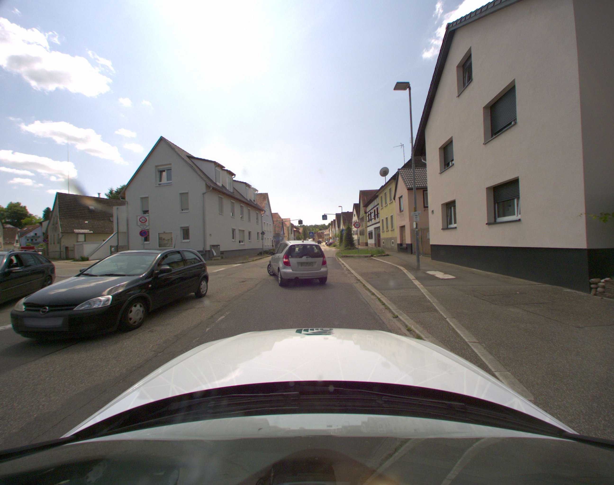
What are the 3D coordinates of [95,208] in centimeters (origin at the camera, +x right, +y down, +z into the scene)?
(-3368, -496, 3587)

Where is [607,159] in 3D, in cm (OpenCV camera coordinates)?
(636, -173, 493)

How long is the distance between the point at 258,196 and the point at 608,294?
39317 mm

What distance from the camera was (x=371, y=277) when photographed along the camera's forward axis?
9280 mm

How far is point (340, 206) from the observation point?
45935 millimetres

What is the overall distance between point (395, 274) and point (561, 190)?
5299 mm

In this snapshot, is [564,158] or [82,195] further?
[82,195]

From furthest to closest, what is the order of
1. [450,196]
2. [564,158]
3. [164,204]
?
[164,204]
[450,196]
[564,158]

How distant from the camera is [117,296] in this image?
4092 mm

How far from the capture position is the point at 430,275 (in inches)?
330

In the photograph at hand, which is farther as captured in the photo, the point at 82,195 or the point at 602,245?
the point at 82,195

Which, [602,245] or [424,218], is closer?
[602,245]

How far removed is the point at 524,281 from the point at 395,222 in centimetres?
1736

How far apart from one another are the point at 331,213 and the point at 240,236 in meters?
17.2

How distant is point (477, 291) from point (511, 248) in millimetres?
2641

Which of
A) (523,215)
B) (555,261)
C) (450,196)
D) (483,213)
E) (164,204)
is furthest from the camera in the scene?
(164,204)

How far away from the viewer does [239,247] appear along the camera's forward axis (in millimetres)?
26629

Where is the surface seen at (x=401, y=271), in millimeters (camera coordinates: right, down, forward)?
(4033, 1312, 10234)

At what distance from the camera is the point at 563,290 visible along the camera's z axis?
523 centimetres

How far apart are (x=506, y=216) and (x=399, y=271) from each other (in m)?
4.23

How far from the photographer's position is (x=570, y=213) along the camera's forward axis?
525 cm

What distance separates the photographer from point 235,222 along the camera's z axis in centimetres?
2587

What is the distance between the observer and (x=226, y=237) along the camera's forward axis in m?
23.6
